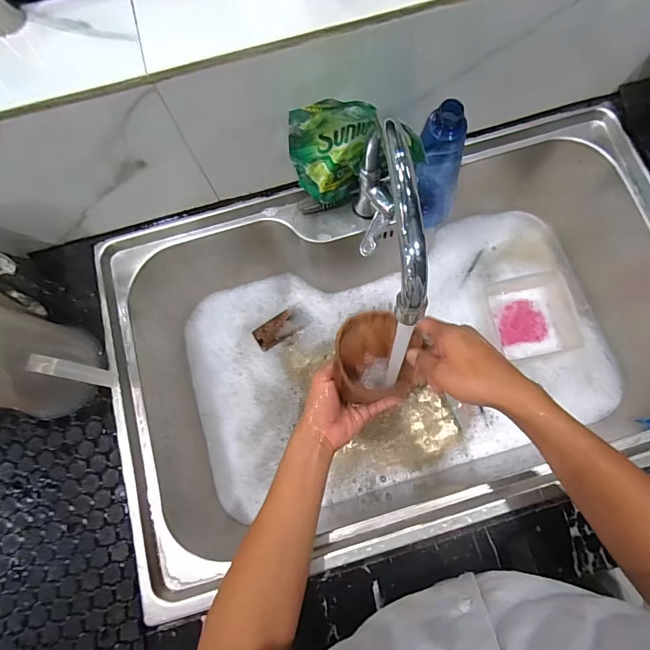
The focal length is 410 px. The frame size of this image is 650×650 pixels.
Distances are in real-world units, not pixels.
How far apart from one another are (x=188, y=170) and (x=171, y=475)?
0.39 metres

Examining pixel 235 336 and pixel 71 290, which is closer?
pixel 71 290

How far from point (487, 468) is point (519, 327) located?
9.75 inches

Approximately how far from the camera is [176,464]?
56.1 cm

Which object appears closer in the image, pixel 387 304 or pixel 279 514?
pixel 279 514

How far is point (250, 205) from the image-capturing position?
62.1 centimetres

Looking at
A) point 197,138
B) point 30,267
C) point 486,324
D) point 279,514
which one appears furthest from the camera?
point 486,324

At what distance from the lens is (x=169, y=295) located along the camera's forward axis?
26.04 inches

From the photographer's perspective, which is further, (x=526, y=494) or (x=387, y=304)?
(x=387, y=304)

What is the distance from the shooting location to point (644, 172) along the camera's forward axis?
0.56m

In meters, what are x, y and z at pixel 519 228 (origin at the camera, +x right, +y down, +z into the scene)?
(0.367, -0.179, 0.761)

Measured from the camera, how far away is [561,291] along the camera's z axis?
2.241 feet

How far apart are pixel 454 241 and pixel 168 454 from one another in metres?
0.58

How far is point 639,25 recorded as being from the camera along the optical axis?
0.54 m

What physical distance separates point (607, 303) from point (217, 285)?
2.148 feet

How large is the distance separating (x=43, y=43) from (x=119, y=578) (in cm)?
58.0

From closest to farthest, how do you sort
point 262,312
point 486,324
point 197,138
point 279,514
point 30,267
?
point 279,514 → point 197,138 → point 30,267 → point 486,324 → point 262,312

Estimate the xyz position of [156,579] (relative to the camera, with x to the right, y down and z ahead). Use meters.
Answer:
(-0.191, 0.292, 0.478)

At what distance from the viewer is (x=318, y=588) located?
45.2 centimetres

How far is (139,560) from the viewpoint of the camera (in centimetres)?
48.2

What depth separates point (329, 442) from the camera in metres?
0.50

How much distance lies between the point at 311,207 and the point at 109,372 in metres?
0.34

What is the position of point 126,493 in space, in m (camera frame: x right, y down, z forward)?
(-0.232, 0.200, 0.499)
